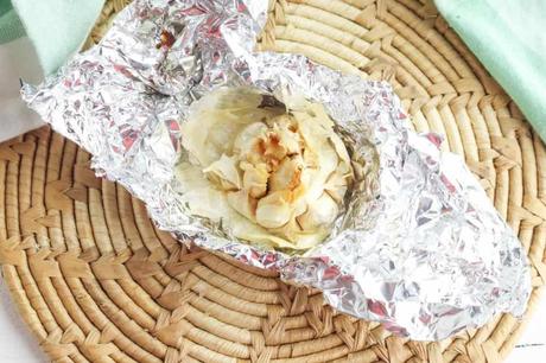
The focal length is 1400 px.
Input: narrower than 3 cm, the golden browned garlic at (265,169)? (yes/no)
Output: no
